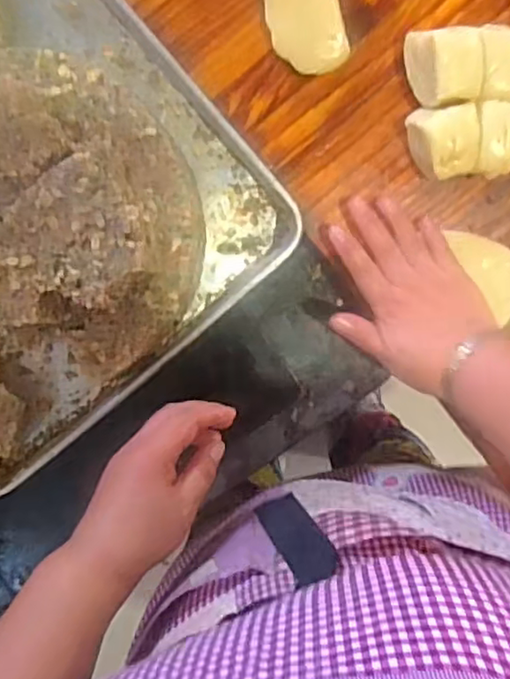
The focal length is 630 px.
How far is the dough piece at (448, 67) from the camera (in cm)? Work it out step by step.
Endpoints: (443, 28), (443, 107)
Actual size ~ 6.4 cm
Apparent size = 107 - 28 = 79 px
Distance from the camera = focal length * actual size / apparent size = 630 * 6.4 / 79 = 51.0 cm
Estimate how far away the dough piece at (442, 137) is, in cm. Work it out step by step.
Endpoints: (443, 108), (443, 180)
Actual size ~ 6.0 cm
Apparent size = 180 - 108 = 72 px
Distance from the camera = focal length * actual size / apparent size = 630 * 6.0 / 72 = 52.5 cm
